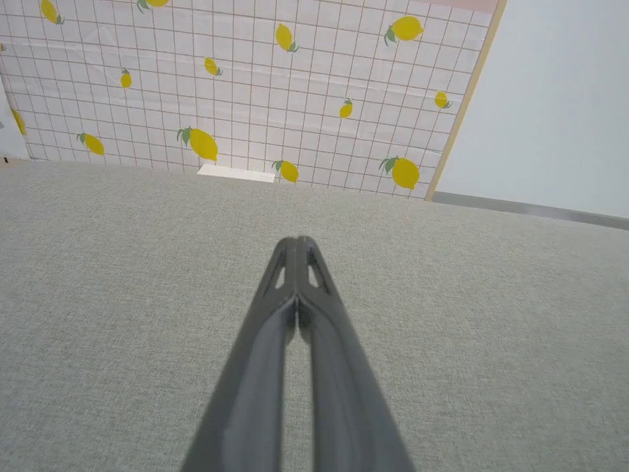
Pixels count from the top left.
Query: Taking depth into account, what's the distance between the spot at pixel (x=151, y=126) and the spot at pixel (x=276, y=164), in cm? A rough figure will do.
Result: about 38 centimeters
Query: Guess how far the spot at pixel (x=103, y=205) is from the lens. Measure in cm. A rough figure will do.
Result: about 34 centimeters
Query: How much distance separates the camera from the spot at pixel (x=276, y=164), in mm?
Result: about 945 millimeters
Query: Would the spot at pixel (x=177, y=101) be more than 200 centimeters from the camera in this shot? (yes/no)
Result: no
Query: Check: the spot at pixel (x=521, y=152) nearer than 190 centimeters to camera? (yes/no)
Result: yes
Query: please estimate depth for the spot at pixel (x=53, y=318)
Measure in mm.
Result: about 214 millimeters
